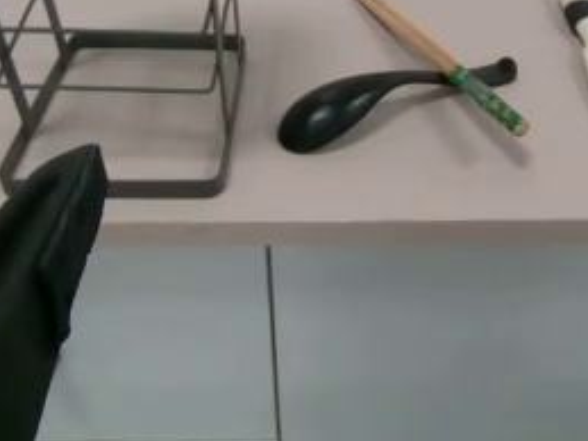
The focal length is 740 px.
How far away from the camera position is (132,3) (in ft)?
1.80

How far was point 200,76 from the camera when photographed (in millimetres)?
468

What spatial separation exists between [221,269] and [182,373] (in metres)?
0.11

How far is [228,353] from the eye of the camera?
46.8 centimetres

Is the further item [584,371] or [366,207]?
[584,371]

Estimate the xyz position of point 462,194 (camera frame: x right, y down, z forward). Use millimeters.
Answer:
(89, -14, 388)

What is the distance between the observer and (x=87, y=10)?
53.8 cm

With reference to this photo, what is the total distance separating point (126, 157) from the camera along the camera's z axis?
16.22 inches

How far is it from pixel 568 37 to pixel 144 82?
29.3cm

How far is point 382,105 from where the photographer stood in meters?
0.45

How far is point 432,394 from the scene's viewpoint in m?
0.50

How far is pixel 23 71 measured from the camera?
47.8cm

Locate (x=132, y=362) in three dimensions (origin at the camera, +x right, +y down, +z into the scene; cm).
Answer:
(-10.2, 9.0, 47.5)

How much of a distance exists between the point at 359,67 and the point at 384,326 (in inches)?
6.64

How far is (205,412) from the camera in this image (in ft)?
1.69

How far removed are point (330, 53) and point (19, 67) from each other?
0.20 meters

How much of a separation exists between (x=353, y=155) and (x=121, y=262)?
0.14 m

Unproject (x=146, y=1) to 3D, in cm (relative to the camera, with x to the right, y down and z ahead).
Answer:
(-10.9, -16.2, 55.1)

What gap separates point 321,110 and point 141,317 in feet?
0.53

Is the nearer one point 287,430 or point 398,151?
point 398,151
